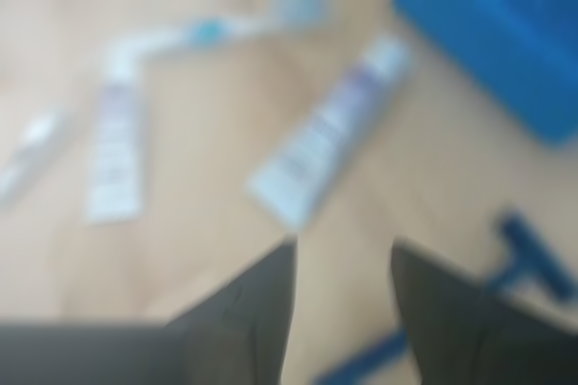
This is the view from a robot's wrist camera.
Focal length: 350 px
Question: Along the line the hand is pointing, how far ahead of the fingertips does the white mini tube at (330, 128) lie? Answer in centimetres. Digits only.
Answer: 6.9

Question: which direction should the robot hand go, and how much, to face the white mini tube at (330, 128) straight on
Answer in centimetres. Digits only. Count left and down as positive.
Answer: 0.4, -2.7

